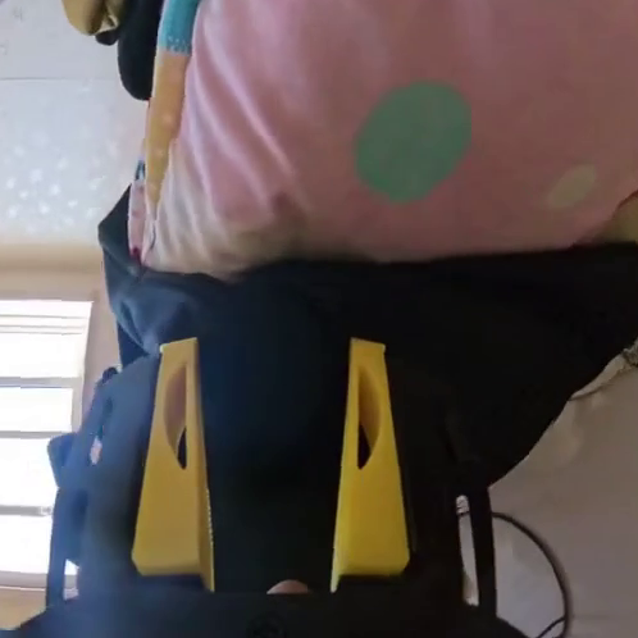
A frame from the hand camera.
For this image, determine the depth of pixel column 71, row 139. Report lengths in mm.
1433
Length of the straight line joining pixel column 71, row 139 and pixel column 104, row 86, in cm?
34.4
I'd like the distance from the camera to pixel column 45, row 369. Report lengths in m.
1.854
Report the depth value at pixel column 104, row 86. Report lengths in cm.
128.8
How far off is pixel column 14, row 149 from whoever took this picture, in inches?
52.4
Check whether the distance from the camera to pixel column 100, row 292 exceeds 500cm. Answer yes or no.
No
